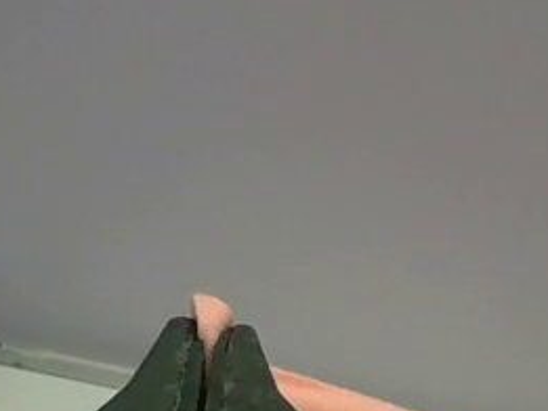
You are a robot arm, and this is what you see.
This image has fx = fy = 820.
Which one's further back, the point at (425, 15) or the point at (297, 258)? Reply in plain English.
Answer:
Probably the point at (297, 258).
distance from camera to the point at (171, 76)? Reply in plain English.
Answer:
About 75.9 centimeters from the camera.
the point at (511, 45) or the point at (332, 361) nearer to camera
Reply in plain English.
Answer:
The point at (511, 45).
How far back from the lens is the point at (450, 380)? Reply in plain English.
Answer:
The camera is 93.2 centimeters from the point at (450, 380).
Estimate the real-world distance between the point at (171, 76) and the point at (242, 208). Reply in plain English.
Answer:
Estimated: 15.5 centimeters.
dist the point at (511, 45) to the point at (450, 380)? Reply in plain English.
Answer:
Somewhere around 39.8 centimeters.
